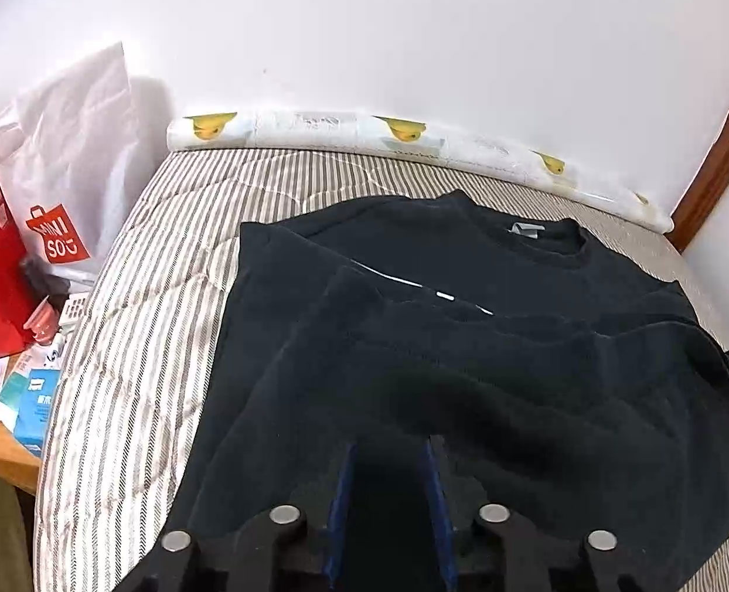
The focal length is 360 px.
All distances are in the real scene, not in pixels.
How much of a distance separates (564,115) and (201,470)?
2.031 ft

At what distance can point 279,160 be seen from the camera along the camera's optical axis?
0.40 metres

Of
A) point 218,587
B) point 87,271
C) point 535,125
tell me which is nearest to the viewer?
point 218,587

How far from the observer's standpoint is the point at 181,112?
400 mm

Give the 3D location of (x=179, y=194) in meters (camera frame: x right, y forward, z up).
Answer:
(-0.191, 0.328, 0.110)

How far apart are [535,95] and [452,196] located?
0.865ft

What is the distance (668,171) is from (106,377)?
911 mm

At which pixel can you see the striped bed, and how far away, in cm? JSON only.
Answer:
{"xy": [147, 298], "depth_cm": 23.6}

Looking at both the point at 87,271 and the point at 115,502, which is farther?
the point at 87,271

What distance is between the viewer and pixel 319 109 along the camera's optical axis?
436 millimetres

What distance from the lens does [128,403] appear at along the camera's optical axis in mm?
178

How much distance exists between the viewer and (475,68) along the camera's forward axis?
0.41 metres

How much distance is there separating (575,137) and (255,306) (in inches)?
21.96

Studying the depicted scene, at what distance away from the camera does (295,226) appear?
0.29 metres

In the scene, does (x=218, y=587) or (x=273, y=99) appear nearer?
(x=218, y=587)

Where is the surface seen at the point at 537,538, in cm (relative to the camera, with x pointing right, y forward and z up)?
(3.7, 5.8, -5.1)

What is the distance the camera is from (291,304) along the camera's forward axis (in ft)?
0.72

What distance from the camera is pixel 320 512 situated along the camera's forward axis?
0.07 meters
